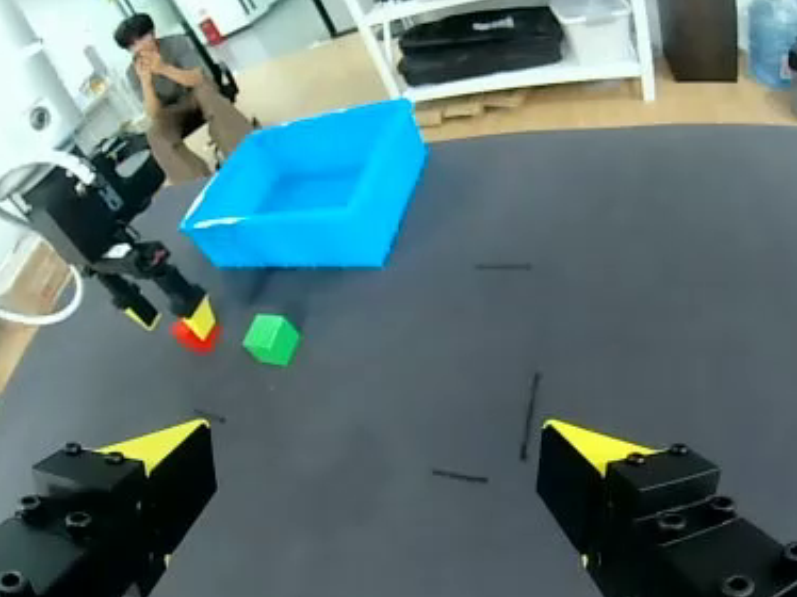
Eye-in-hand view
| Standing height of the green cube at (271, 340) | 2.7 centimetres |
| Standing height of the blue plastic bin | 7.3 centimetres |
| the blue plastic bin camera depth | 50.1 centimetres |
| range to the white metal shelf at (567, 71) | 156.7 centimetres |
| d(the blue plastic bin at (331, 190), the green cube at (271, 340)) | 21.2 centimetres |
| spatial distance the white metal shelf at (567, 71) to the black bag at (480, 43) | 37.6 centimetres |
